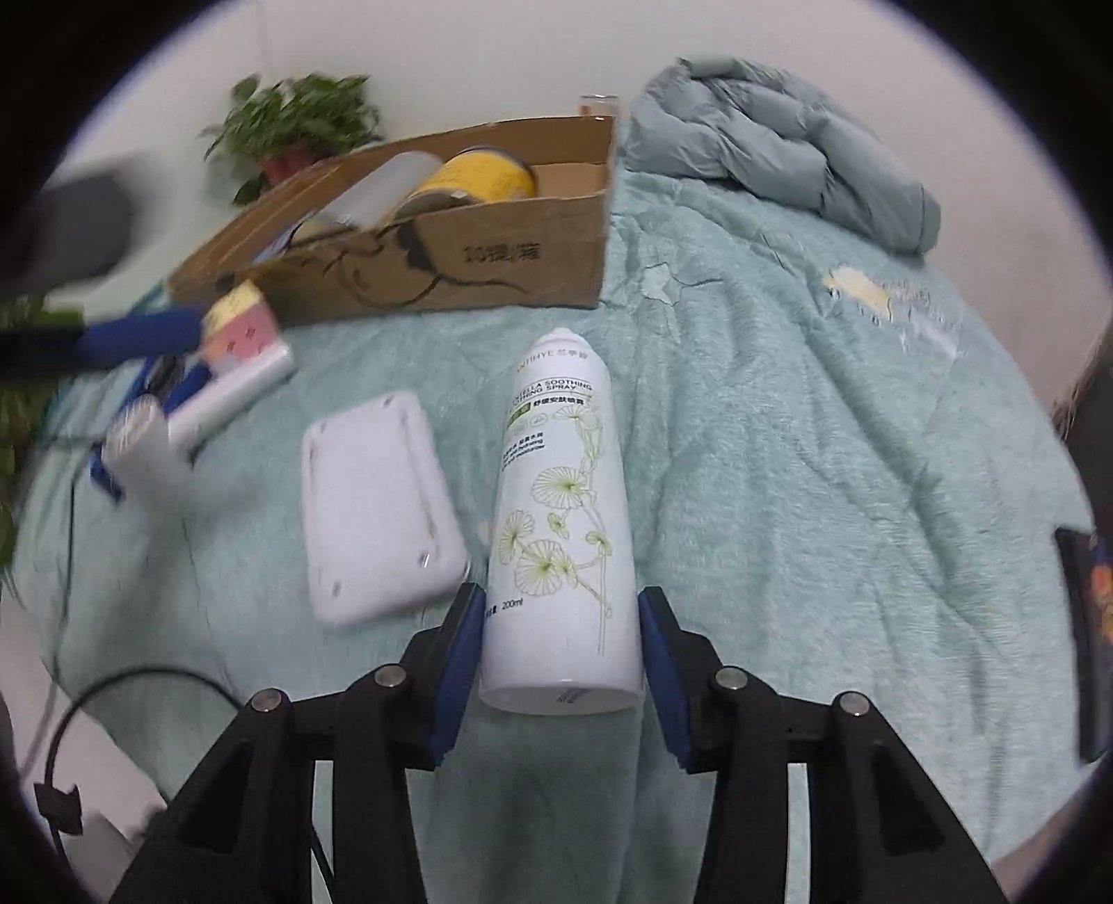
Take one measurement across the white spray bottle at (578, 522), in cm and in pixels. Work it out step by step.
Actual span ≈ 3.9 cm
Edges: (494, 522), (629, 522)
Apparent span = 629 − 494 = 135 px
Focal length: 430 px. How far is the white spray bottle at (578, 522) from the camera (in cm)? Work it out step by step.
Distance from the camera = focal length × actual span / apparent span = 430 × 3.9 / 135 = 12.4 cm
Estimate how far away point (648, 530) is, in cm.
16.1
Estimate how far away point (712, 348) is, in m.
0.220
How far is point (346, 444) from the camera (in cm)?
17.5
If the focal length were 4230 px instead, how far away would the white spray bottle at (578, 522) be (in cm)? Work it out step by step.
Distance from the camera = focal length × actual span / apparent span = 4230 × 3.9 / 135 = 122.2 cm
